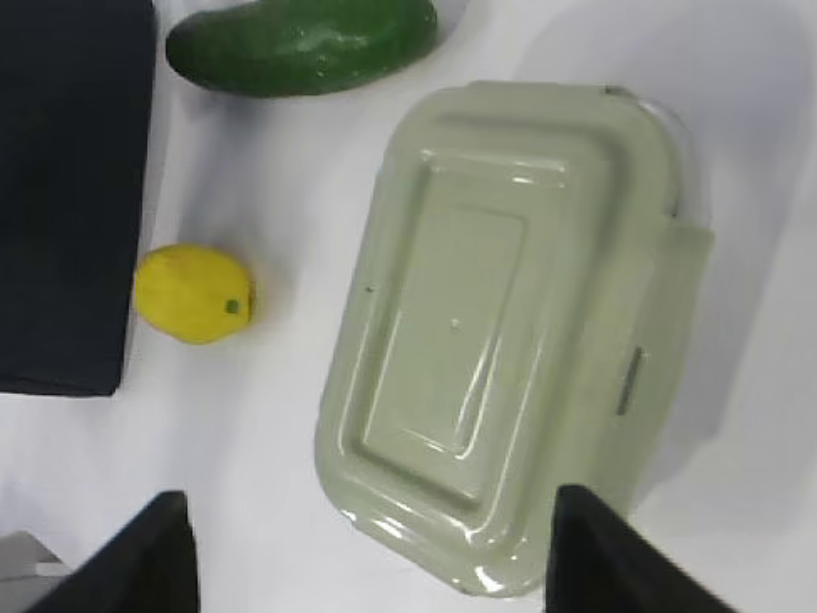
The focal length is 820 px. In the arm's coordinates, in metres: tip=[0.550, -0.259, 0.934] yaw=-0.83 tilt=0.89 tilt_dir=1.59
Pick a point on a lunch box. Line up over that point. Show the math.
Lunch box: pixel (504, 329)
Spot straight below the gripper: (740, 503)
Error right in the image ≈ -0.045 m
Error up in the image ≈ 0.051 m
Image right, in the arm's axes = (cos(yaw), sin(yaw)) = (cos(-0.83), sin(-0.83)) = (0.675, -0.738)
Image up, in the arm's axes = (-sin(yaw), cos(yaw)) = (0.738, 0.675)
Move = error right × image right + error up × image up = -0.045 × (0.675, -0.738) + 0.051 × (0.738, 0.675) = (0.007, 0.068) m
Goal = tip + move = (0.550, -0.259) + (0.007, 0.068) = (0.557, -0.191) m
Length of the move = √(0.007² + 0.068²) = 0.068 m
Lined up already (within 0.02 m)? 0.068 ≥ 0.02, so no
